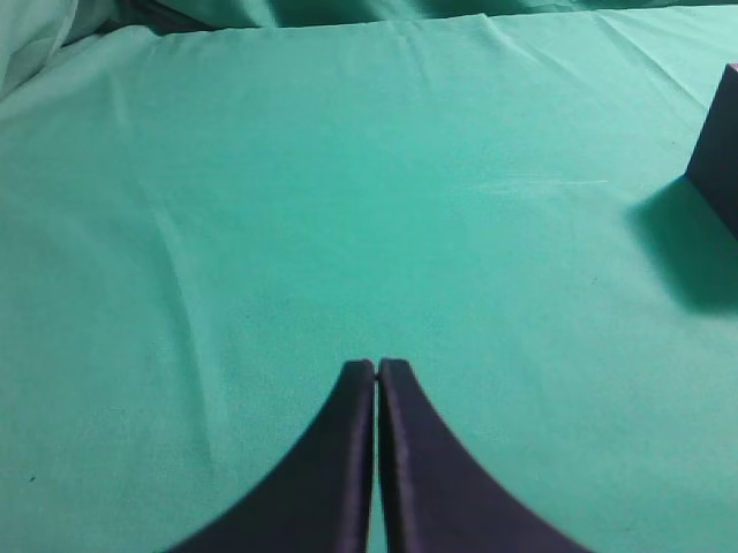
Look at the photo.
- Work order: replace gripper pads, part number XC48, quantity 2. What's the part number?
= The part number is XC48.
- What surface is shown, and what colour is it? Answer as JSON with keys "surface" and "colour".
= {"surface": "cloth", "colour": "green"}
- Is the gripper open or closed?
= Closed
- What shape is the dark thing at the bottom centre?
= Pointed, like a narrow triangle
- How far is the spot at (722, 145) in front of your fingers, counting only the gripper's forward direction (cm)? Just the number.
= 25.3
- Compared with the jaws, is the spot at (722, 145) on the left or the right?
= right
